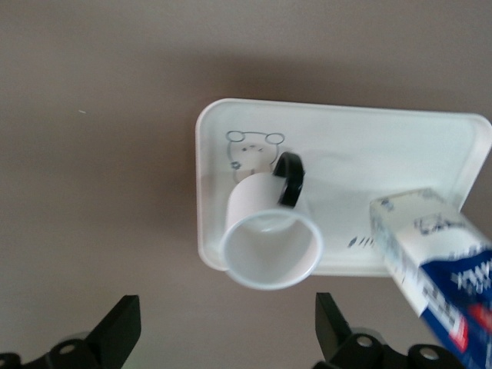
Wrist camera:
the cup at pixel (270, 234) lateral displacement from the jaws: 3.8cm to the right.
the tray at pixel (361, 146) side relative to gripper (left/right): Right.
vertical error from the tool axis to the tray at pixel (361, 146), wrist view: 9.2cm up.
gripper advance to level with the milk at pixel (440, 265): 8.5cm.
the milk at pixel (440, 265) left/right of gripper: Right.
the tray at pixel (361, 146) depth along approach from the fingertips: 16.0cm.
end effector approach distance the cup at pixel (270, 234): 20.4cm.
